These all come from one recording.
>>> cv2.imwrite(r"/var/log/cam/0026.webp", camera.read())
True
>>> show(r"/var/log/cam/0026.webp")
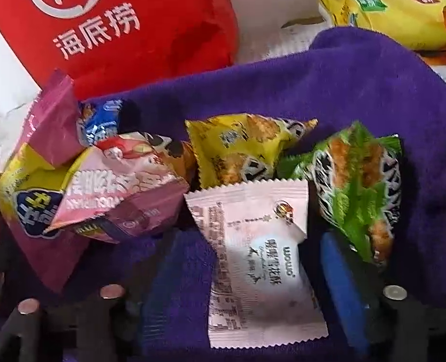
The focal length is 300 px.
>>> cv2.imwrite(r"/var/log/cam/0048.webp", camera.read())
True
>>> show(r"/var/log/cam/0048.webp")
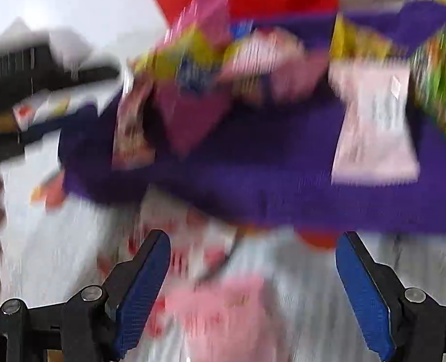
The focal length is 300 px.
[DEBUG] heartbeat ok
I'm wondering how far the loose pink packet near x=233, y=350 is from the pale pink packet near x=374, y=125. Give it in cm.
14.3
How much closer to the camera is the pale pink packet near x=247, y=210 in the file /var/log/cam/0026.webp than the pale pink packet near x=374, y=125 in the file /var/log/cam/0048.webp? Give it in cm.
2.8
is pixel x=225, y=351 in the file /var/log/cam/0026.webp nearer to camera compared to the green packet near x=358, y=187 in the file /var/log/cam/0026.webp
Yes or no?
No
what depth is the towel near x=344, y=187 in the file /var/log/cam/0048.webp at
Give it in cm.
12.7
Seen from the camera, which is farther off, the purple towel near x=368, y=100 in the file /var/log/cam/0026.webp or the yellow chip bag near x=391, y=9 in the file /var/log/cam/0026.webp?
yellow chip bag
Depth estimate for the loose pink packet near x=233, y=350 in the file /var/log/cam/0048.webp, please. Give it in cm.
12.0
